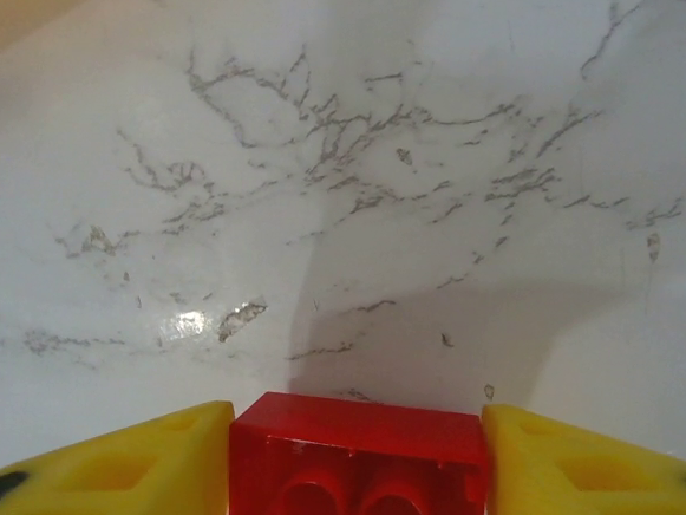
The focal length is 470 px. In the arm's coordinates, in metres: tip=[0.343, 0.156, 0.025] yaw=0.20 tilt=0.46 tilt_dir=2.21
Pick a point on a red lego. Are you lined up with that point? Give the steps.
Red lego: pixel (358, 464)
Spot straight below the gripper: (358, 428)
Gap right in the image ≈ 0.003 m
Gap up in the image ≈ -0.002 m
Image right, in the arm's axes = (cos(yaw), sin(yaw)) = (cos(0.20), sin(0.20)) = (0.980, 0.199)
Image up, in the arm's axes = (-sin(yaw), cos(yaw)) = (-0.199, 0.980)
Move = gap right × image right + gap up × image up = 0.003 × (0.980, 0.199) + (-0.002) × (-0.199, 0.980) = (0.003, -0.001) m
New position = tip + move = (0.343, 0.156) + (0.003, -0.001) = (0.346, 0.155) m
Length of the move = √(0.003² + (-0.001)²) = 0.003 m
Lined up (within 0.02 m)? 0.003 < 0.02, so yes
